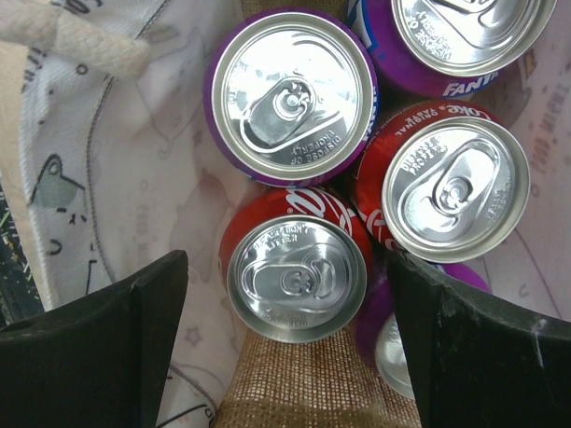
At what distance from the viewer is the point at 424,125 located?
0.420 ft

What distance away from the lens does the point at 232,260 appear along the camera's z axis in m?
0.14

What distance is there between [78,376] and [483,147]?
137mm

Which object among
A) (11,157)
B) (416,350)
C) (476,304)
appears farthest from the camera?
(11,157)

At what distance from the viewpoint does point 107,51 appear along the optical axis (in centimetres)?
9.6

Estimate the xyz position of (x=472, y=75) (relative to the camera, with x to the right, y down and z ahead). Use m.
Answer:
(0.062, -0.046, 0.121)

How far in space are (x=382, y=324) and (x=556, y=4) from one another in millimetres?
127

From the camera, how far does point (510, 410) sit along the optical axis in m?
0.07

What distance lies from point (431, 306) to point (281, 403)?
87 mm

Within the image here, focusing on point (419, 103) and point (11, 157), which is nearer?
point (419, 103)

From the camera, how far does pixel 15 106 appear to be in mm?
233

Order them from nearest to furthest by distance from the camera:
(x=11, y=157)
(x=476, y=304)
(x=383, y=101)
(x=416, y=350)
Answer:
(x=476, y=304), (x=416, y=350), (x=383, y=101), (x=11, y=157)

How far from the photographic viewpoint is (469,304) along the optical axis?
0.287ft

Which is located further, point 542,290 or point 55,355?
point 542,290

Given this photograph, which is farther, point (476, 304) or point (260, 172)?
point (260, 172)

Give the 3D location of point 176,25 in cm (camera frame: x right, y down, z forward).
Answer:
(-3.6, -6.2, 12.0)

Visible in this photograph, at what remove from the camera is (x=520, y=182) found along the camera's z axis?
13.3cm

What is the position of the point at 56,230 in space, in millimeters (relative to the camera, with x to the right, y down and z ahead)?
(-69, 5, 111)

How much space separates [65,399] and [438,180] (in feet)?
0.40

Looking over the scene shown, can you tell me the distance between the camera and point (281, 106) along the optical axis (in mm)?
123

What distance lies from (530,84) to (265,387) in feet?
0.54

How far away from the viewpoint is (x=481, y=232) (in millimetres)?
137

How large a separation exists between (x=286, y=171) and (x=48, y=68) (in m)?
0.07
